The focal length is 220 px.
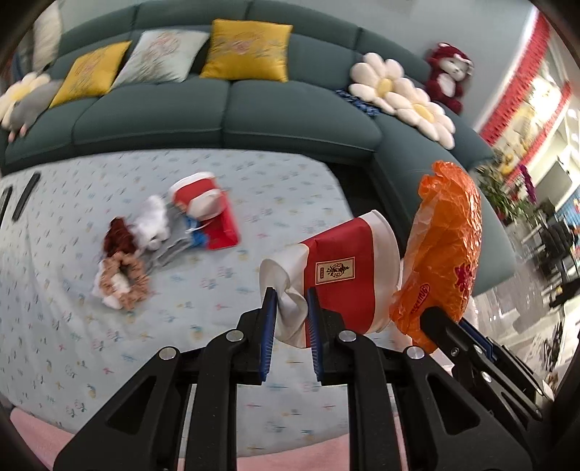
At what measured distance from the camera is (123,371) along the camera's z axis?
0.599ft

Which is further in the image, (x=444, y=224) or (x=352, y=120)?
(x=352, y=120)

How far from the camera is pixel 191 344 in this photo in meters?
0.24

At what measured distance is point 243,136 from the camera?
0.78 meters

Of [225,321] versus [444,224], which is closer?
[444,224]

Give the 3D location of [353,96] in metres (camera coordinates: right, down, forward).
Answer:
(0.343, -0.757, 1.013)

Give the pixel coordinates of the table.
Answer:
(108, 344)

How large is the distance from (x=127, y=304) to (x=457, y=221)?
343mm

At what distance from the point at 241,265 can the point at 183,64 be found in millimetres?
1029

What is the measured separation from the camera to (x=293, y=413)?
214mm

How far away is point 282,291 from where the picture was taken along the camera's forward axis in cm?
11.1

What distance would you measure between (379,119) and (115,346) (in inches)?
50.97

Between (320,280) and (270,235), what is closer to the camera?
(320,280)

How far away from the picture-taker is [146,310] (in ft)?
0.79

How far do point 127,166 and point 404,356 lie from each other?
53.2cm

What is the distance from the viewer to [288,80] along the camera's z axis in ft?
3.22

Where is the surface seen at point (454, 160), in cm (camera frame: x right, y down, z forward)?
(95.6, -43.9, 99.2)

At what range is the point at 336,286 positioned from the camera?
13.2 cm
